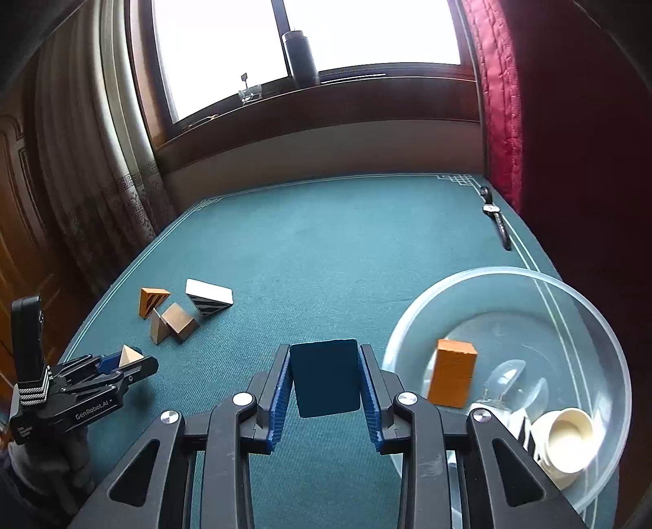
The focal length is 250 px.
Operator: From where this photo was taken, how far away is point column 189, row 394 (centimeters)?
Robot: 20.0 cm.
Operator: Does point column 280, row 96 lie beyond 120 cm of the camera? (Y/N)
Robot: N.
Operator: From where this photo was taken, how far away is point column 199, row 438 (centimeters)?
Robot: 6.1 cm.
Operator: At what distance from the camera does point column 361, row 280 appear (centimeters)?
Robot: 27.7 cm.
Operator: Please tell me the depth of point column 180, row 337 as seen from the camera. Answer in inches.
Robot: 10.0 in.
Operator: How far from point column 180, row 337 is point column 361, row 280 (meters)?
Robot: 0.221 m.
